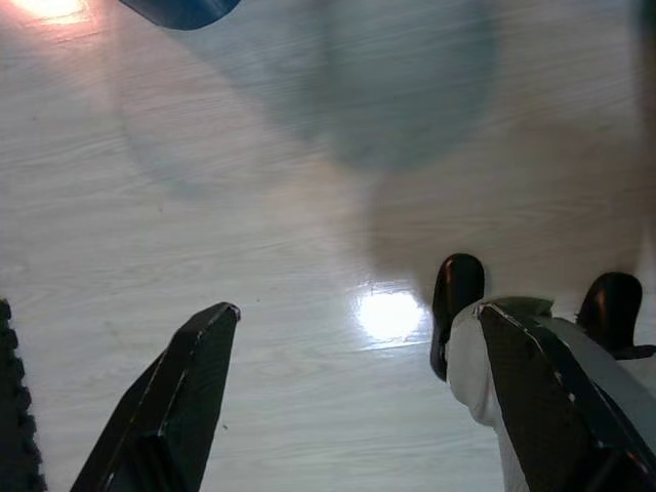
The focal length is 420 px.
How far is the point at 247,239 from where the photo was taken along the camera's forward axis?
2.197ft

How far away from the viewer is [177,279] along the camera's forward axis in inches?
27.36

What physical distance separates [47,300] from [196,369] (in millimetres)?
799

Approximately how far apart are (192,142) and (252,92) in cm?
12.5

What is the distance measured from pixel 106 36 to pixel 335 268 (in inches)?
20.59

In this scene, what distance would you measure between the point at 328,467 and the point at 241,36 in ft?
2.325

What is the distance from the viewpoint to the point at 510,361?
0.312 feet

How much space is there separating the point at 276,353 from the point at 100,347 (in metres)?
0.316

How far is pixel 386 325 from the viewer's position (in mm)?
660

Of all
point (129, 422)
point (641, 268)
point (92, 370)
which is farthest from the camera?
point (92, 370)

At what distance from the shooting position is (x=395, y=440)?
0.679 metres

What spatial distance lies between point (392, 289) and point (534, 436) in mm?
573

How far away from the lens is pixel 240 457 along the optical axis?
2.353 feet

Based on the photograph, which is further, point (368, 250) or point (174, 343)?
point (368, 250)

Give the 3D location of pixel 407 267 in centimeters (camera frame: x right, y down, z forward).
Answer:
(11.9, 3.4, 64.5)

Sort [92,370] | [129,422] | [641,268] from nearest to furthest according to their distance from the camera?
1. [129,422]
2. [641,268]
3. [92,370]

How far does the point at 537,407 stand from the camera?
0.082m

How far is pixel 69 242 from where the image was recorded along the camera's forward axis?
0.706 meters

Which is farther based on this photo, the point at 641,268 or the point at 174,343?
the point at 641,268

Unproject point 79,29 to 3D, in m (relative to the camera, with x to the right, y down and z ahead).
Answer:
(-0.400, -0.345, 0.664)

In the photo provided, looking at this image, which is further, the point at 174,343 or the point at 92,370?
the point at 92,370

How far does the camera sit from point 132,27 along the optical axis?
26.01 inches

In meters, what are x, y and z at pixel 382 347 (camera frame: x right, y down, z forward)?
(0.084, 0.164, 0.664)
